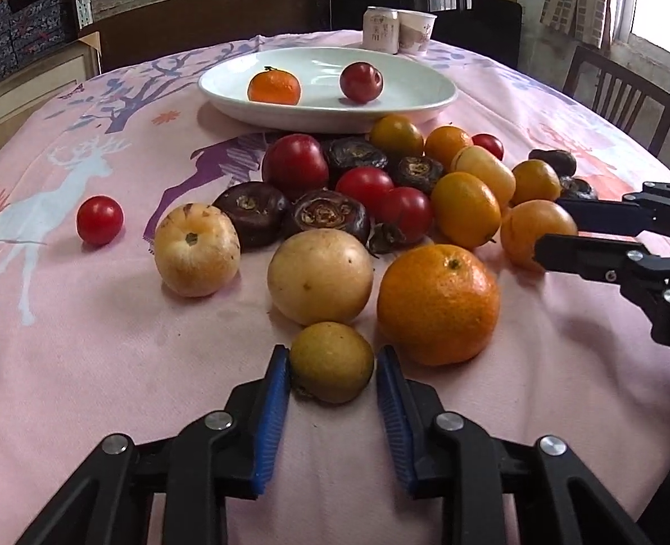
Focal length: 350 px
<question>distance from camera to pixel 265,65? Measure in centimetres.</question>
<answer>36.1 centimetres</answer>
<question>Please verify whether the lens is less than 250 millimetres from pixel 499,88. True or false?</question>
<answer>false</answer>
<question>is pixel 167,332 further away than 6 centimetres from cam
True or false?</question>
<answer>true</answer>
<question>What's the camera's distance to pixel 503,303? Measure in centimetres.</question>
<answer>14.6 centimetres</answer>
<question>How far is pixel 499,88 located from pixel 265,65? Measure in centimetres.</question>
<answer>31.4 centimetres</answer>
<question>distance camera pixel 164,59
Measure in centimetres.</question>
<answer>51.3 centimetres</answer>
